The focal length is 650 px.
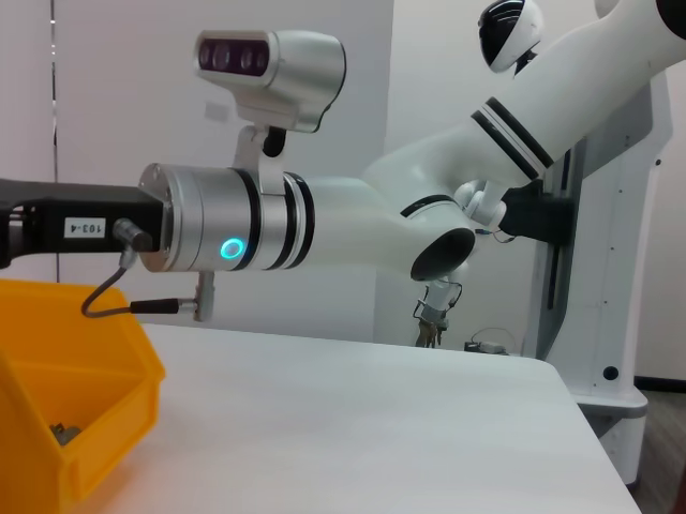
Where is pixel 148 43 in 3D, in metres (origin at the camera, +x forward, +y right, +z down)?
(0.773, -0.219, -0.255)

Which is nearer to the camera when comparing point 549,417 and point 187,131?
point 549,417

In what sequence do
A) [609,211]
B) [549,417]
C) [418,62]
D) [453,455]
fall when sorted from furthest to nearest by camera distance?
[418,62] → [609,211] → [549,417] → [453,455]

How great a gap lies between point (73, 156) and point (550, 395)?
2.004 ft

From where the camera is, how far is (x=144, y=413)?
1.479 ft

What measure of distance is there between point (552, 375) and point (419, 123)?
2004mm

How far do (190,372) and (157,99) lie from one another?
1.120ft

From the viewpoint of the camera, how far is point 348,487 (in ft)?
1.466

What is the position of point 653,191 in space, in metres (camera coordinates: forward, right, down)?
(1.894, 0.913, -0.198)

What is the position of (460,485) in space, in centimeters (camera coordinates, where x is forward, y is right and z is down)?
(45.8, 8.7, 15.8)

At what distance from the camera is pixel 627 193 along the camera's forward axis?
73.96 inches

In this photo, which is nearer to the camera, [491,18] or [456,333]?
[491,18]

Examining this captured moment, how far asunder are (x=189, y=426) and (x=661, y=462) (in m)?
2.153

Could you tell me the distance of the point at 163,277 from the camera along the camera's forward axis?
82.4cm

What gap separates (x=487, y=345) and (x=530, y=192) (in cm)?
54.3

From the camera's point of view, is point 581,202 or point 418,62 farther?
point 418,62

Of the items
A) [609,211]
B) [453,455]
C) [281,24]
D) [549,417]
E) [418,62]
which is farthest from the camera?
[418,62]

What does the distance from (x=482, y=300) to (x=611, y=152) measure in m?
0.877

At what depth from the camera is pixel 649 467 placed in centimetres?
217.7

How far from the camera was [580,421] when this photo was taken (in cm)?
57.7

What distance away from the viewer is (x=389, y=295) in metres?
2.724

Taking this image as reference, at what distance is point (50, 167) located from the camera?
0.804m

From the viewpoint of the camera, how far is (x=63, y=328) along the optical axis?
46.9 cm
